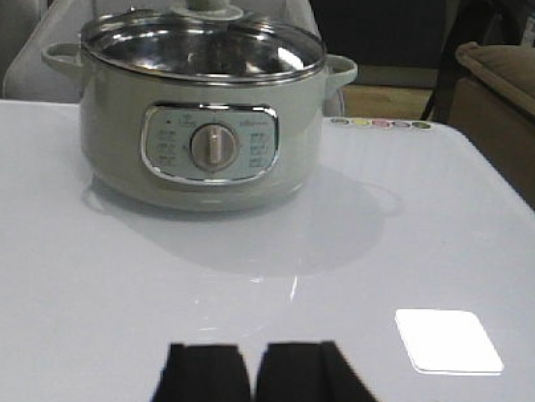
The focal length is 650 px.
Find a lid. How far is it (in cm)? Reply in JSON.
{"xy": [142, 44], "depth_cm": 59.7}
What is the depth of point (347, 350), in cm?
47.5
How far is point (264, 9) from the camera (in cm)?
99.1
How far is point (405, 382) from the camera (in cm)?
45.4
